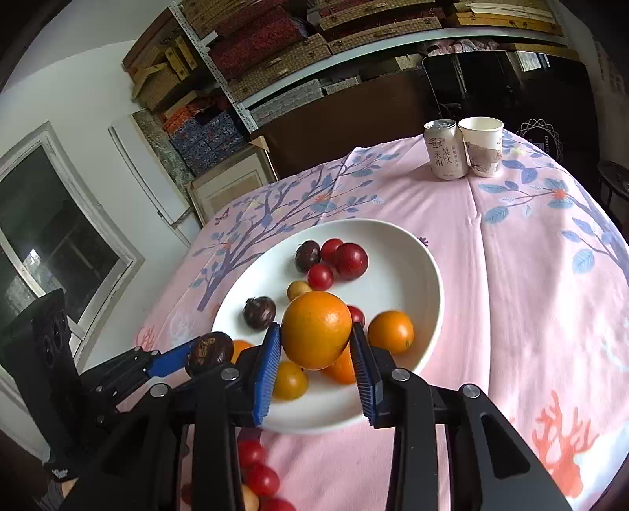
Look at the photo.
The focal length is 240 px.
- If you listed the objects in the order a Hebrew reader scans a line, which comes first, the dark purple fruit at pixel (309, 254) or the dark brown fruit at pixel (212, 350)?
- the dark purple fruit
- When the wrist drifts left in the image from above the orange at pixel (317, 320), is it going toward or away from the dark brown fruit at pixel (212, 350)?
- toward
